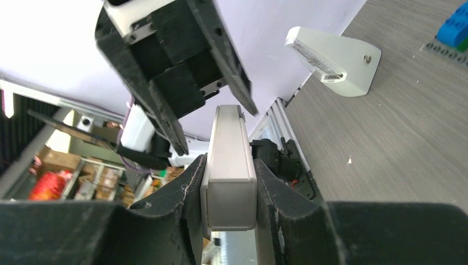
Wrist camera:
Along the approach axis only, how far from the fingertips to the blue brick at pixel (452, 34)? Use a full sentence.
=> Ignoring sideways offset, the blue brick at pixel (452, 34) is ahead of the fingertips along the tool axis by 25.1 centimeters.
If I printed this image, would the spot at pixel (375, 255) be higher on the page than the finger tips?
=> No.
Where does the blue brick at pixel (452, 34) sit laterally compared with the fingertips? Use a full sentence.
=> The lateral offset of the blue brick at pixel (452, 34) from the gripper fingertips is 32.0 centimeters to the right.
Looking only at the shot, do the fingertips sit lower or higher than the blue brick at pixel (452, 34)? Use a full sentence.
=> In the shot, the fingertips appear lower than the blue brick at pixel (452, 34).
